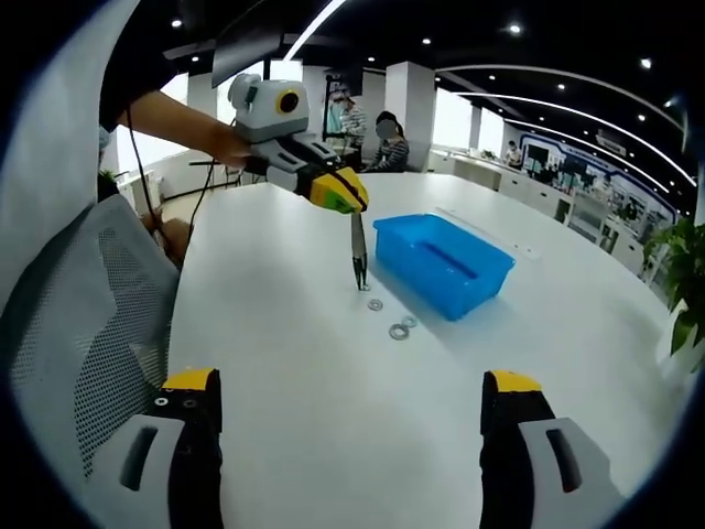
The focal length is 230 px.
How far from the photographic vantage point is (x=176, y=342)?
7.01 inches

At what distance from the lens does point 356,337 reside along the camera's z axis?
0.211 meters

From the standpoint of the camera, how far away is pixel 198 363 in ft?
0.540

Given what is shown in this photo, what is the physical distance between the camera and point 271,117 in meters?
0.185

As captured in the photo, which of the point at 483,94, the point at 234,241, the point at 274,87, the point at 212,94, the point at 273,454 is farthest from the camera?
the point at 483,94

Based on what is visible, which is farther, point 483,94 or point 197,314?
point 483,94

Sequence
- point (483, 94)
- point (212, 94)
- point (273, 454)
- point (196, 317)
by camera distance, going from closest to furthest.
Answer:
1. point (273, 454)
2. point (196, 317)
3. point (212, 94)
4. point (483, 94)

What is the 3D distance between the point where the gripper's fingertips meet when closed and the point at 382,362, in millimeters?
69

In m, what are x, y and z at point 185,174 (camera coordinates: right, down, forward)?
(-3.134, -1.759, 3.239)

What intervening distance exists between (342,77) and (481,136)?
5135 millimetres

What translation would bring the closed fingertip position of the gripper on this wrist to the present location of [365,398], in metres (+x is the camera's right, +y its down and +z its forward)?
(0.005, 0.037, 0.033)

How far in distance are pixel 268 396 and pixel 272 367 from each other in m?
0.028

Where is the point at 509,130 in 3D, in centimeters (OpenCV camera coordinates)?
(436.2, -387.9, 456.0)

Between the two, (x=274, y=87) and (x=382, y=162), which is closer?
(x=274, y=87)

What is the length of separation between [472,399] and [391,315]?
11.9 cm

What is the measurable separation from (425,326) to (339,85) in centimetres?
213.7

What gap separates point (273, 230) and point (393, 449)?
0.380 m

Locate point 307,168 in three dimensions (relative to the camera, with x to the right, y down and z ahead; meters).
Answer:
(-0.043, -0.094, 0.200)

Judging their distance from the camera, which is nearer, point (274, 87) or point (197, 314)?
point (274, 87)

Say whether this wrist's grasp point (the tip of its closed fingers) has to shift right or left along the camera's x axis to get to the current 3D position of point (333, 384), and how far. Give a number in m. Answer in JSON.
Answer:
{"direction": "left", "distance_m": 0.020}

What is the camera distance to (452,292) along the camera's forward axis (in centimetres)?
21.9

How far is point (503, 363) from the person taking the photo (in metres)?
0.179

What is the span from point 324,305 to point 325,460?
158 mm

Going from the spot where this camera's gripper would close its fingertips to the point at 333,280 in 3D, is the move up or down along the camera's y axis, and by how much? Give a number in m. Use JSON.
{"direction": "up", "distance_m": 0.048}

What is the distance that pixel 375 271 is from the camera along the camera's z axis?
306 millimetres

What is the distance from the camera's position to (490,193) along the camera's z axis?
0.870m

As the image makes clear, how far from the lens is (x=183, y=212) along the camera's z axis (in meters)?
2.662
